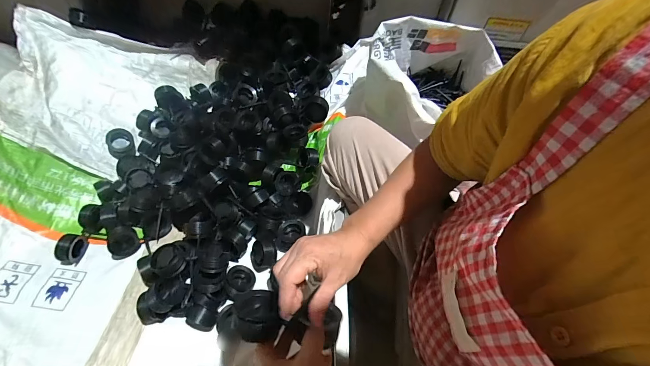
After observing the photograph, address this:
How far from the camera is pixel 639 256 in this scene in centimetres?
16.4

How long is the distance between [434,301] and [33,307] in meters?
0.750

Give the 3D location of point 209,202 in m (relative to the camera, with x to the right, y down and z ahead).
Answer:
(-0.252, 0.042, 0.663)

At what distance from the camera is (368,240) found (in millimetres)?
365

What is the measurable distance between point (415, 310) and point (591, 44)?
319mm

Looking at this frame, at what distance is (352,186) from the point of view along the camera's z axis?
53.4 centimetres

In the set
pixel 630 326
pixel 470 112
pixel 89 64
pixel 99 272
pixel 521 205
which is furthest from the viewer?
pixel 89 64

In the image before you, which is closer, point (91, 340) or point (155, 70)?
point (91, 340)

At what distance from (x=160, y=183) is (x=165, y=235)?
124mm

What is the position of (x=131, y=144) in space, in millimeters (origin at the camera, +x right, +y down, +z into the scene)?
(-503, -99, 792)

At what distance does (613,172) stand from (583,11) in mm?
115

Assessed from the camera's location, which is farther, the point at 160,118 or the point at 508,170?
the point at 160,118

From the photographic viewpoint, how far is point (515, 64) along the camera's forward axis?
24.3cm

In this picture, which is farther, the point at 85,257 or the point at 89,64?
the point at 89,64

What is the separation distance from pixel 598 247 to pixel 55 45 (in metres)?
1.108

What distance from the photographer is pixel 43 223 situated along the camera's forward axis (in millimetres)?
695

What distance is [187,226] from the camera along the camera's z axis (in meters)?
0.610

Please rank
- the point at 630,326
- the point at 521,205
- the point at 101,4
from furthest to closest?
1. the point at 101,4
2. the point at 521,205
3. the point at 630,326

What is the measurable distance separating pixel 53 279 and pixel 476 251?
0.806 m

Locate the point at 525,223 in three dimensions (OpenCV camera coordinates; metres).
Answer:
(0.152, 0.031, 0.231)

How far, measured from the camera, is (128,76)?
84.4 cm

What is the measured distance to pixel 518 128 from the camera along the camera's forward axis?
232 millimetres

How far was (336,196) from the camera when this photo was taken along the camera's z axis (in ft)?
1.924
